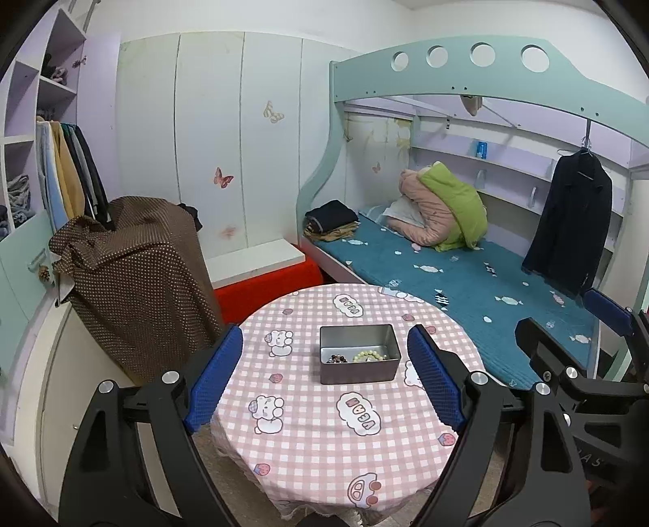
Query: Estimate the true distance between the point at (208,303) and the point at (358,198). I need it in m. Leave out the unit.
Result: 1.5
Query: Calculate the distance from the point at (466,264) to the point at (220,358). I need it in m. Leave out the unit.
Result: 1.6
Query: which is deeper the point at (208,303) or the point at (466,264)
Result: point at (466,264)
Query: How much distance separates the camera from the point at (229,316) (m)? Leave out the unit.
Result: 1.3
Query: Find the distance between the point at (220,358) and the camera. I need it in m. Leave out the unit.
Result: 0.1
